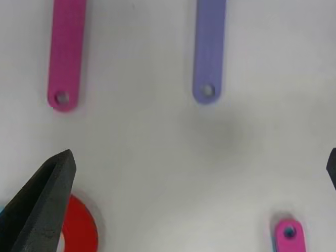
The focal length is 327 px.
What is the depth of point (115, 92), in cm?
21.3
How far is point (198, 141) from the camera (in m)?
0.22
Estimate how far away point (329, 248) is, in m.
0.24
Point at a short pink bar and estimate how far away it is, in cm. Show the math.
Position in the image: (65, 55)
Edge pixels: (50, 51), (82, 54)
Size in the image = sqrt((82 - 50)**2 + (54 - 51)**2) = 32 px
Physical size ~ 1.9 cm
Depth = focal length * physical size / size in the image = 327 * 1.9 / 32 = 19.4 cm
